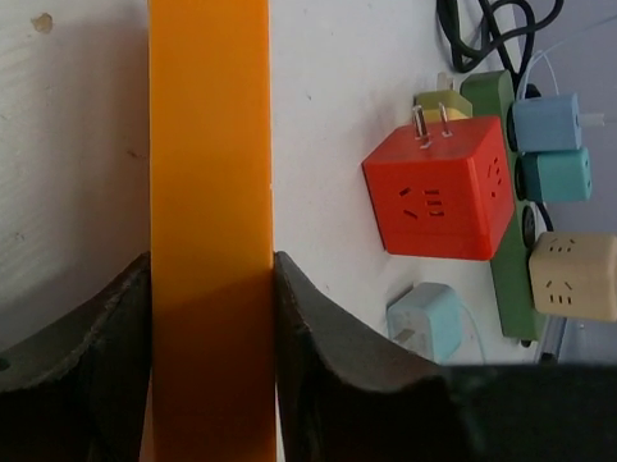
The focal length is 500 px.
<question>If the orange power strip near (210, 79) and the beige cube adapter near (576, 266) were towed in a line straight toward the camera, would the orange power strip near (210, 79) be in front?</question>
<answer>yes</answer>
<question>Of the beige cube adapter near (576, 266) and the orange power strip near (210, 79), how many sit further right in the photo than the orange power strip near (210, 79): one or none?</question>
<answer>one</answer>
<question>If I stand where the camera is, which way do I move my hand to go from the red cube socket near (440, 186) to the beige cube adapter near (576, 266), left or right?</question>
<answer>right</answer>
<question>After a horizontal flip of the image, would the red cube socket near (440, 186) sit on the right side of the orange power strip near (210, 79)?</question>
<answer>no</answer>
